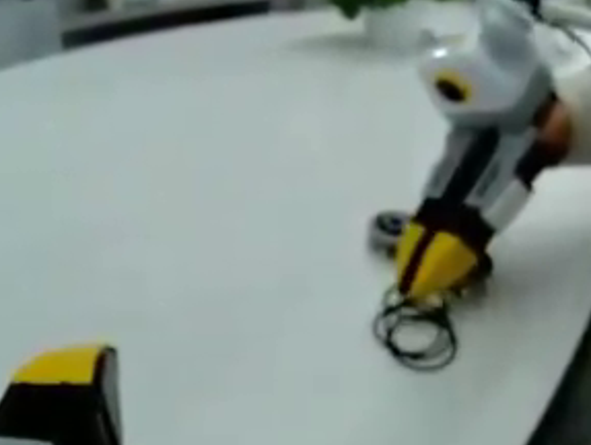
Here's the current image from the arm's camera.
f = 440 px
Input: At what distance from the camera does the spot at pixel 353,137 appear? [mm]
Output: 514 mm.
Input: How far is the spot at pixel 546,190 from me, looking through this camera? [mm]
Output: 403 mm.
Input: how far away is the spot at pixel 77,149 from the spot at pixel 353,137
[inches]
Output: 13.5 in.
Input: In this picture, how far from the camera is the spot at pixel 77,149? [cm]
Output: 48.9 cm.
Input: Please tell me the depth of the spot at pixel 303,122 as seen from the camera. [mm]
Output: 553 mm.
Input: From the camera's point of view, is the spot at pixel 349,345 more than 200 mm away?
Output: Yes.
